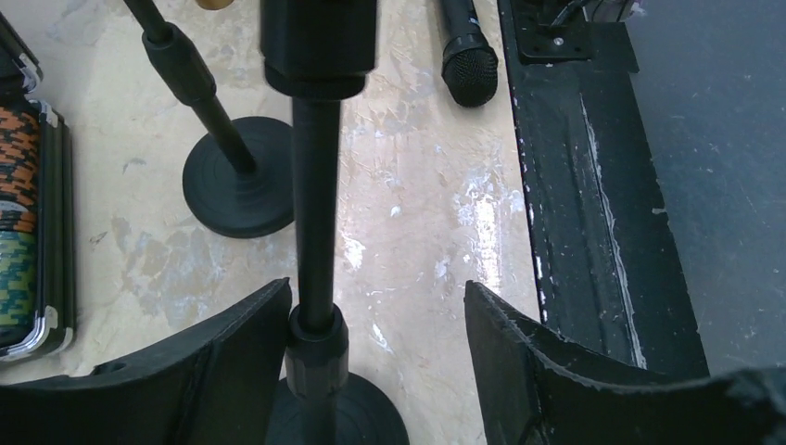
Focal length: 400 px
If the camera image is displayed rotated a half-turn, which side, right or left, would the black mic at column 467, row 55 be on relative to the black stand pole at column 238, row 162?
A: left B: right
A

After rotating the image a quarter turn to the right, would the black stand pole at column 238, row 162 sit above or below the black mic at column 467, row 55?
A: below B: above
B

